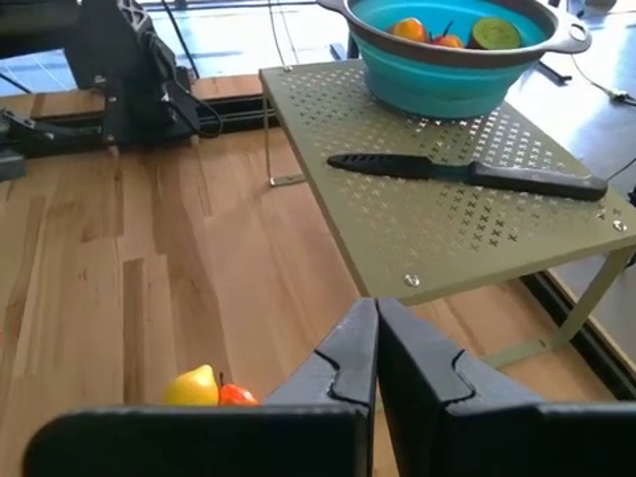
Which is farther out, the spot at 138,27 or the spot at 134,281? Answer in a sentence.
Of the pair the spot at 138,27 and the spot at 134,281, the one farther out is the spot at 138,27.

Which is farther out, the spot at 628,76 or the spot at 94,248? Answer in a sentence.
Of the pair the spot at 628,76 and the spot at 94,248, the one farther out is the spot at 628,76.

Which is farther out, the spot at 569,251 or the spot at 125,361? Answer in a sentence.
Of the pair the spot at 569,251 and the spot at 125,361, the one farther out is the spot at 125,361.

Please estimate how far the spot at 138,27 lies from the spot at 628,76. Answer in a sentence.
The distance of the spot at 138,27 from the spot at 628,76 is about 3.471m.

